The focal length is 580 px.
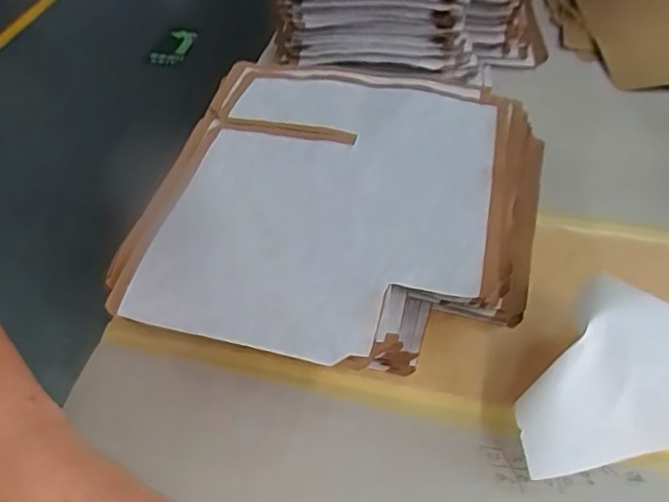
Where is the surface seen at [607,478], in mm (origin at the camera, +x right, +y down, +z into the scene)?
(132, 112, 290)

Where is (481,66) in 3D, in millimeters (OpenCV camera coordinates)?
(127, -160, 569)

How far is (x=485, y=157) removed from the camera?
0.390 m

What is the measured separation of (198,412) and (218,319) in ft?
0.183

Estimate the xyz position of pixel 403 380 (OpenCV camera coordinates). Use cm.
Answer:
(3.8, 7.3, 32.7)

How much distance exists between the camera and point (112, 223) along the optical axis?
2.411m

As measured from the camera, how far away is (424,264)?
0.320 meters

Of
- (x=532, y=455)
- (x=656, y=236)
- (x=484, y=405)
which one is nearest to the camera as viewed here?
(x=532, y=455)

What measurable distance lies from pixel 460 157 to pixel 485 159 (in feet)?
0.050

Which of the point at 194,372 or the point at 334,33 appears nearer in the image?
the point at 194,372

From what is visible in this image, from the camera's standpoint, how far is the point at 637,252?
16.25 inches

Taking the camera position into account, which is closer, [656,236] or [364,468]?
[364,468]

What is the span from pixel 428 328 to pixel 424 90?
187 mm

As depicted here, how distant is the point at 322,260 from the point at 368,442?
0.332 ft

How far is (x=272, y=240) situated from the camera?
0.336 m

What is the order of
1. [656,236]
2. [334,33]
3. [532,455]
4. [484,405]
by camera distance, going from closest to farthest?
1. [532,455]
2. [484,405]
3. [656,236]
4. [334,33]

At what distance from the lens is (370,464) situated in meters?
0.290

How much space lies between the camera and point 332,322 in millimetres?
294

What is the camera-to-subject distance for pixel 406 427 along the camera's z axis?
0.305m

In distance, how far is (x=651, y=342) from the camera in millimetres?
305

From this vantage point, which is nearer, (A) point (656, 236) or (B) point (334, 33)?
(A) point (656, 236)

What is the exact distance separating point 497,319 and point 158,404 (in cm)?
20.4

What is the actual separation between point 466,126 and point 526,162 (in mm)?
47
